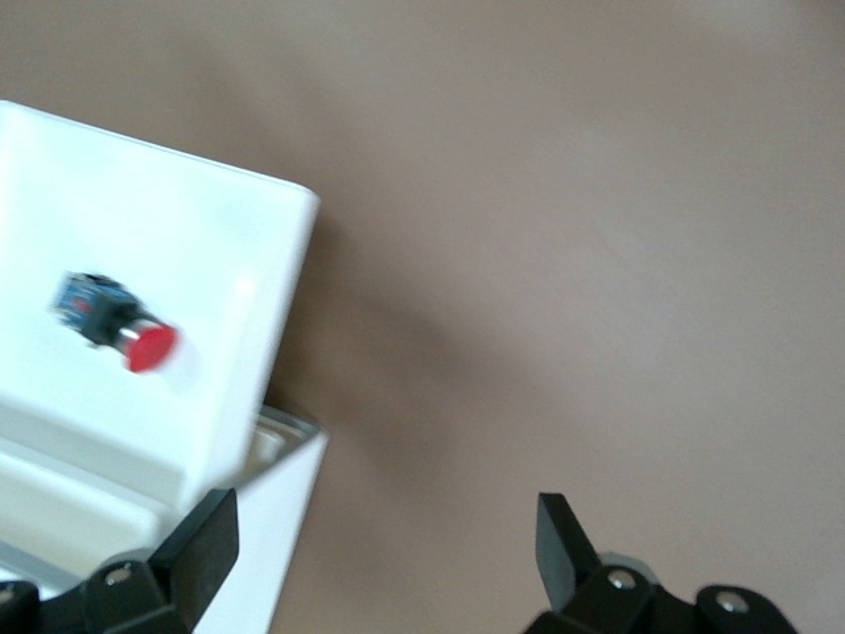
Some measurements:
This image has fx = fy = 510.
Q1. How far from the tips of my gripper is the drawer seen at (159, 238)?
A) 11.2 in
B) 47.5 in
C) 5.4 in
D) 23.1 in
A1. A

